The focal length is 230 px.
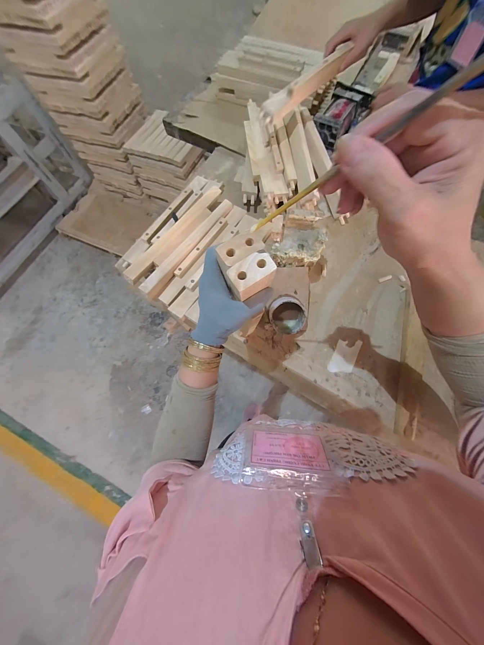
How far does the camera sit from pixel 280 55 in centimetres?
82.3

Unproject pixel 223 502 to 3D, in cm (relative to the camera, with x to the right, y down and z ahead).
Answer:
(-1.7, 16.4, 20.9)

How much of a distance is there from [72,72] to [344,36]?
1.323 m

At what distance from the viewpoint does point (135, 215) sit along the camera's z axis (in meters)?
1.731

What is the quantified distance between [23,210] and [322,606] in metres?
2.466

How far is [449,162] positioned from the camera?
0.124 meters

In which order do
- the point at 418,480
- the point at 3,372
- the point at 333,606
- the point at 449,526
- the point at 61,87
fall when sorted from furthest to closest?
the point at 3,372
the point at 61,87
the point at 418,480
the point at 449,526
the point at 333,606

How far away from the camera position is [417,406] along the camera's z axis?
524 millimetres

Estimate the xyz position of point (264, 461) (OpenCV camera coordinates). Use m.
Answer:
(0.023, 0.141, 0.232)

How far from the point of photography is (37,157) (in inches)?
61.58

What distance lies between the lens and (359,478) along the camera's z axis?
0.698 ft

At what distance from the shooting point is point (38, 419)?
1347 millimetres

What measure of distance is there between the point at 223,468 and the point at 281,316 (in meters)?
0.409

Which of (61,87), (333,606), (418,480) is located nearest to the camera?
(333,606)

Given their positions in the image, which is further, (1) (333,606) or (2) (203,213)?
(2) (203,213)

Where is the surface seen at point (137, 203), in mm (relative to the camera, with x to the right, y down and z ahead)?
(-801, -906, 1751)

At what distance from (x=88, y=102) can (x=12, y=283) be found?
1.349 meters

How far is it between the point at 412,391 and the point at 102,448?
5.151 feet

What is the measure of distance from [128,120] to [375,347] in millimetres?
1913

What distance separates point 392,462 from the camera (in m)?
0.222

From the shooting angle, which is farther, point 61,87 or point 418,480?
point 61,87

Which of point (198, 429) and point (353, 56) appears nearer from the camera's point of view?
point (198, 429)

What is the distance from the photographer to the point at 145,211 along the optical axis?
1.745m
